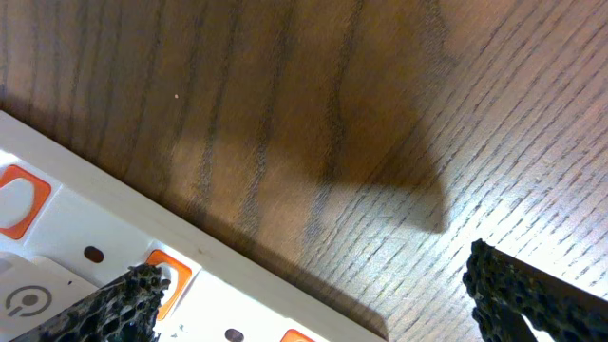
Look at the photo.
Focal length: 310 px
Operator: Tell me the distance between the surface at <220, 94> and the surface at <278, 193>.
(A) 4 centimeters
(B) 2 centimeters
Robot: A
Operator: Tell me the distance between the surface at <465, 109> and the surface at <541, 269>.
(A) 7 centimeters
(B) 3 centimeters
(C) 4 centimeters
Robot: A
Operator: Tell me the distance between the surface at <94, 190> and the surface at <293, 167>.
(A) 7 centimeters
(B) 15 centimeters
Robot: A
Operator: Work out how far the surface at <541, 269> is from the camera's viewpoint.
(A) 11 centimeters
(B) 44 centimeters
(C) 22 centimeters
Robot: A
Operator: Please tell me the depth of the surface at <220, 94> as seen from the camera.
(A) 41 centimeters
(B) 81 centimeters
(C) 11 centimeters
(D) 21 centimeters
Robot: C
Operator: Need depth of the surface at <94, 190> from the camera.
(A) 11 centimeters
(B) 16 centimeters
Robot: A
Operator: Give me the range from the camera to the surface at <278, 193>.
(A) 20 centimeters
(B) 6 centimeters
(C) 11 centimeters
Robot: C
